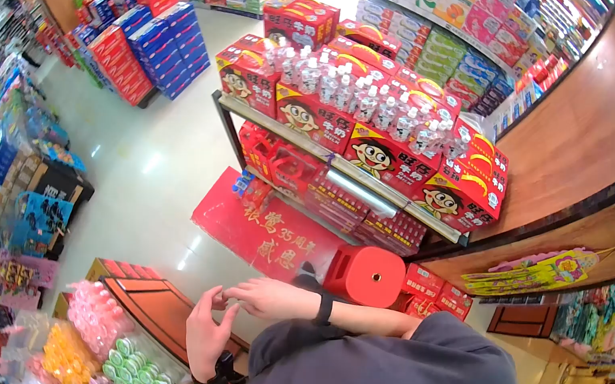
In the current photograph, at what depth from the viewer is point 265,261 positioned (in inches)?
60.82

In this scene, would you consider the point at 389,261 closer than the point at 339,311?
No

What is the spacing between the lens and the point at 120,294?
0.80 metres

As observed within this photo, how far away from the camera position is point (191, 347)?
31.5 centimetres

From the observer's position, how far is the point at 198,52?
1866 mm

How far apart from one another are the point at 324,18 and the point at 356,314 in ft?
3.22

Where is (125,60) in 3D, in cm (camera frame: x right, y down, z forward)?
(-148.6, -107.9, 137.8)

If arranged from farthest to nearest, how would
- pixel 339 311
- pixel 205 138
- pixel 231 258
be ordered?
1. pixel 205 138
2. pixel 231 258
3. pixel 339 311

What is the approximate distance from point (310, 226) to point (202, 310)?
4.415 ft

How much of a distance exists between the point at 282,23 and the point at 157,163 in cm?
174.6

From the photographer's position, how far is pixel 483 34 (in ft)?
4.15

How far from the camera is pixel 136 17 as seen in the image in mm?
1179

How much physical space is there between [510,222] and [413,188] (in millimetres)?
380

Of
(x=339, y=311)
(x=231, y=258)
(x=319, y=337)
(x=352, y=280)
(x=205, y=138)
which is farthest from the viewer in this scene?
(x=205, y=138)

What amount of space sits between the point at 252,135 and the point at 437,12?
178.7 cm

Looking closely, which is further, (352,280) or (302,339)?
(352,280)

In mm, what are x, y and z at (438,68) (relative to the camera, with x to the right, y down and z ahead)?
(1267, -1179, 1907)

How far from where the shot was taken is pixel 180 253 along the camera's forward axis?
1980mm

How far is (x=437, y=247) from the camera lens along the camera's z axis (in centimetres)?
100.7

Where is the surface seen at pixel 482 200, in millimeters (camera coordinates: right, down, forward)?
(550, 26, 627)

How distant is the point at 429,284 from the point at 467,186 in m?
0.78

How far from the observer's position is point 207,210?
1.59 m

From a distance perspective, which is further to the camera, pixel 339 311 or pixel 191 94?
pixel 191 94
